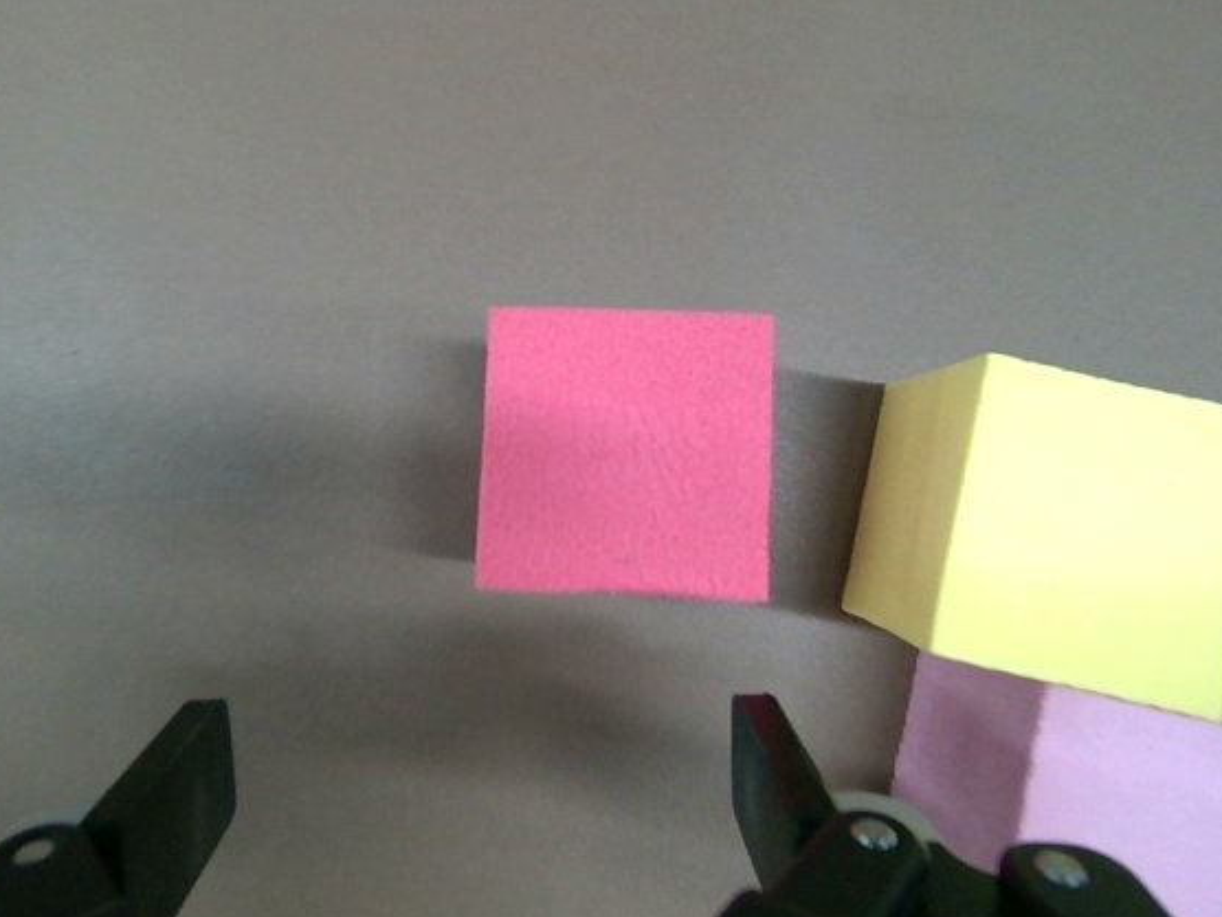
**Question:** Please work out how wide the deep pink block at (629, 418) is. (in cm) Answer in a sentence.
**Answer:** From the image, the width of the deep pink block at (629, 418) is estimated at 6.0 cm.

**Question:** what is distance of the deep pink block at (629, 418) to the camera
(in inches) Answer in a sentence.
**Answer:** Seen from the camera, the deep pink block at (629, 418) lies at a depth of 7.1 in.

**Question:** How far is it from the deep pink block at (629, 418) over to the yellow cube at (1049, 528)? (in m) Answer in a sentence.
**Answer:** The 3D distance between the deep pink block at (629, 418) and the yellow cube at (1049, 528) comes to 0.089 m.

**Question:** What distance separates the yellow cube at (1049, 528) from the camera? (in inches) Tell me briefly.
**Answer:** The depth of the yellow cube at (1049, 528) is 6.8 in.

